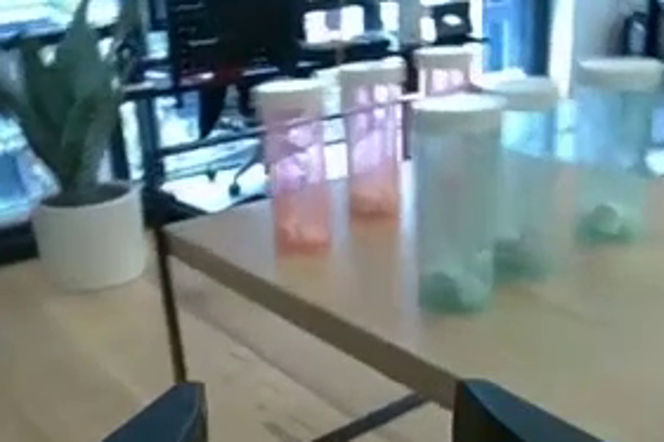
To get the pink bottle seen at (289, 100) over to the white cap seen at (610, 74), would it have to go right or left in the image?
right

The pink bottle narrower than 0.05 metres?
Yes

